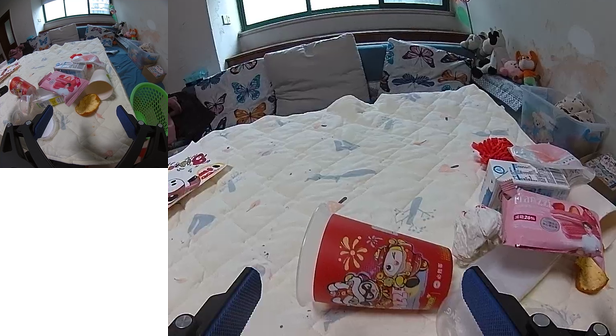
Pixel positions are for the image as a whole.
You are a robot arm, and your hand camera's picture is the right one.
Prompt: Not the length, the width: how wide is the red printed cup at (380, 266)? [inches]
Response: 2.6 in

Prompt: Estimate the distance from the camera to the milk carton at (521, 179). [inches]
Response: 9.1 in

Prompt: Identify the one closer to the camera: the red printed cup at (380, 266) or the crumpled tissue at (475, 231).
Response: The red printed cup

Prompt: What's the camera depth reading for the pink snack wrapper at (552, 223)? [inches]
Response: 6.8 in

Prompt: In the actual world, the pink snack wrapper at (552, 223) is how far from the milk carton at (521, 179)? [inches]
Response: 2.9 in

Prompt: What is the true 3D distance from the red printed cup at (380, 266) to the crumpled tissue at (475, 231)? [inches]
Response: 3.8 in

